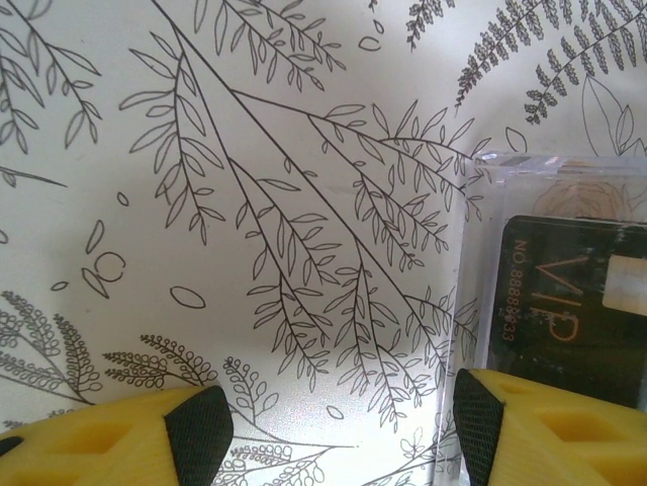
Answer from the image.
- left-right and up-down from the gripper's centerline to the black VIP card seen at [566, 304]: Right: 5.2 cm, then up: 2.1 cm.
